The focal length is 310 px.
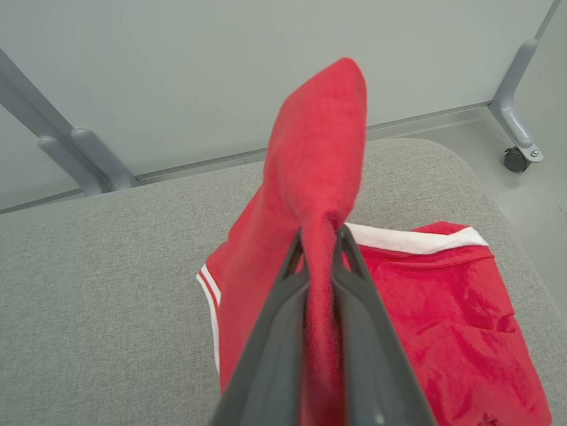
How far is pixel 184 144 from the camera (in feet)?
2.36

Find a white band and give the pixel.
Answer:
[415, 242]

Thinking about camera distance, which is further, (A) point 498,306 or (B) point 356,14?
(B) point 356,14

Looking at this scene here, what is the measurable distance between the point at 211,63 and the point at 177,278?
420 millimetres

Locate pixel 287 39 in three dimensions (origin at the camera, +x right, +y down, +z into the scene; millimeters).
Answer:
(7, -301, 541)

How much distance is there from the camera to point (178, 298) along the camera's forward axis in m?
0.28

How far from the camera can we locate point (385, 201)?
0.32m

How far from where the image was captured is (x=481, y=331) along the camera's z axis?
0.712ft

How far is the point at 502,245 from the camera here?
11.09 inches

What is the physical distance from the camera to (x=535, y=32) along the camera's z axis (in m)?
0.59

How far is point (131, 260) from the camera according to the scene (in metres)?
0.31

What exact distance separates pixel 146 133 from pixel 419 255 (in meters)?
0.62

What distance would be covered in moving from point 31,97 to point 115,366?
1.787ft

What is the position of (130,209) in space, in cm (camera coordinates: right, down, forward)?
(-16.2, -0.3, 34.6)

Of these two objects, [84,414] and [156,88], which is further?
[156,88]

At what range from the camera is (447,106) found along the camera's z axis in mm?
738

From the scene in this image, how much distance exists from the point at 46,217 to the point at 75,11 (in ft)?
1.05
